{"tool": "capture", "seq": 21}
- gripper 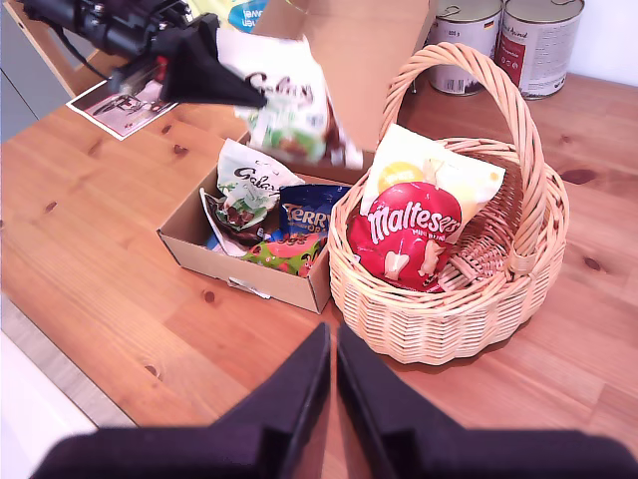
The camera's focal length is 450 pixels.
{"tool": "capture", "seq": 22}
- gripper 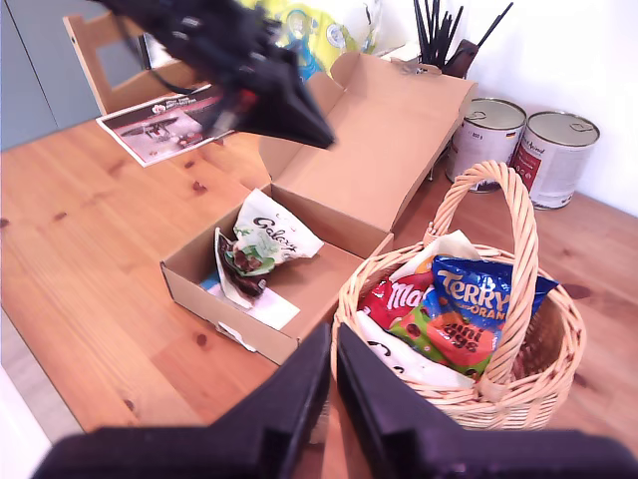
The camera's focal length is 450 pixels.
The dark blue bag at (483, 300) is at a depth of 42.3 cm.
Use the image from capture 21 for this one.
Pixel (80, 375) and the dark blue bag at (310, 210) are 31.3 cm apart.
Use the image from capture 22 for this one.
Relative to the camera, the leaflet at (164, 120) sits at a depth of 91.0 cm.
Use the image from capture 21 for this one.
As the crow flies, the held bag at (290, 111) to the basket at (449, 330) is 23.5 cm.
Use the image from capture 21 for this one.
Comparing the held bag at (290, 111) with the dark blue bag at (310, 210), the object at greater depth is the dark blue bag.
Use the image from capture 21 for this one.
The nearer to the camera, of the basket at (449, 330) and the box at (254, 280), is the basket.
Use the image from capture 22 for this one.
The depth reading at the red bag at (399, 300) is 45.7 cm.
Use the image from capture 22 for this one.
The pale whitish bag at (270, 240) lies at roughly 59.1 cm from the camera.
